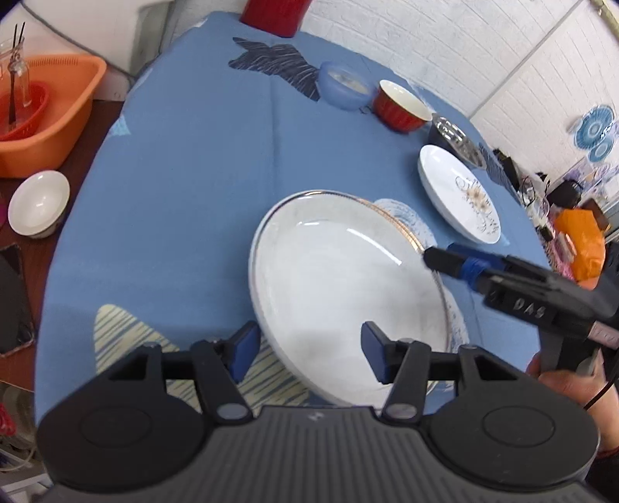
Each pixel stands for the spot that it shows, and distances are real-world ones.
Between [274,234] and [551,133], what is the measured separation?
1393 millimetres

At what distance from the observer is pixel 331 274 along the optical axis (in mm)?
212

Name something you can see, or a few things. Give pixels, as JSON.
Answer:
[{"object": "small white bowl", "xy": [39, 203]}, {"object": "orange plastic basin", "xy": [47, 112]}]

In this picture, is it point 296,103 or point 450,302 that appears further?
point 296,103

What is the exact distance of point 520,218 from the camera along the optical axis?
581 millimetres

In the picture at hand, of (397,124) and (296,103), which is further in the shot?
(397,124)

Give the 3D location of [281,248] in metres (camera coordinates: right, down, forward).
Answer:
(-0.026, -0.006, 0.195)

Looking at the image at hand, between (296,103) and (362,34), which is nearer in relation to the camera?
(296,103)

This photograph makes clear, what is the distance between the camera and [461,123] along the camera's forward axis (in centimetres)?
74.1

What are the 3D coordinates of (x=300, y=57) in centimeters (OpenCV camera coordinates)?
(-3.7, -38.9, 46.5)

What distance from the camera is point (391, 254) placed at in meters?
0.241

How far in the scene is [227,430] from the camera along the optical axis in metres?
0.051

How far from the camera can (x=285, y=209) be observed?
0.651 feet

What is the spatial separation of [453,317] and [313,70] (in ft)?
1.529

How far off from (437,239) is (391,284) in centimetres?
15.6

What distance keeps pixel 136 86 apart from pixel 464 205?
509mm

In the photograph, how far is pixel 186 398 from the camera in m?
0.150

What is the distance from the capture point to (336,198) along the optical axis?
0.227 m
